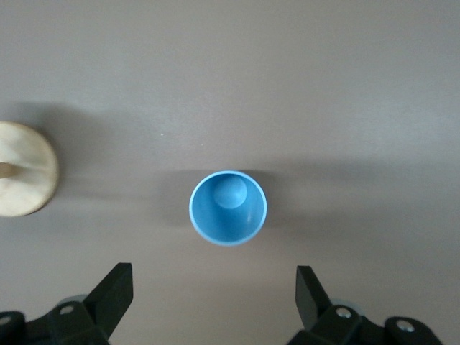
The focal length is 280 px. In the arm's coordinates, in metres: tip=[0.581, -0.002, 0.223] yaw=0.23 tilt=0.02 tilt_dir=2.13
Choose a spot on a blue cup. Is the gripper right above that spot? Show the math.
Blue cup: at (227, 208)
Going straight down, the gripper lands at: (226, 210)
Offset right in the image: about 0.002 m
Offset up in the image: about 0.001 m
Image right, in the arm's axes = (cos(yaw), sin(yaw)) = (cos(0.23), sin(0.23)) = (0.974, 0.228)
Image up, in the arm's axes = (-sin(yaw), cos(yaw)) = (-0.228, 0.974)
Move = offset right * image right + offset up * image up = 0.002 * (0.974, 0.228) + 0.001 * (-0.228, 0.974) = (0.002, 0.001) m
Goal = tip + move = (0.581, -0.002) + (0.002, 0.001) = (0.583, -0.001) m
Length of the move = sqrt(0.002^2 + 0.001^2) = 0.002 m
Lined up (within 0.02 m)? 0.002 < 0.02, so yes
